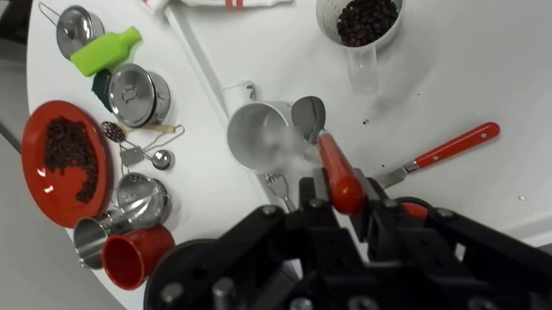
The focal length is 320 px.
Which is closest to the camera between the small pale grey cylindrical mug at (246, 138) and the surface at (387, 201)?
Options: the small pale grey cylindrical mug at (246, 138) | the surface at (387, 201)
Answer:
the surface at (387, 201)
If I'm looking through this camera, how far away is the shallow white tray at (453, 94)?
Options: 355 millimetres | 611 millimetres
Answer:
355 millimetres
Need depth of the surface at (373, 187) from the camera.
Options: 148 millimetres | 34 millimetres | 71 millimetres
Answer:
148 millimetres
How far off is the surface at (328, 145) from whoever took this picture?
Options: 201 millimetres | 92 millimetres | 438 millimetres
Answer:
201 millimetres
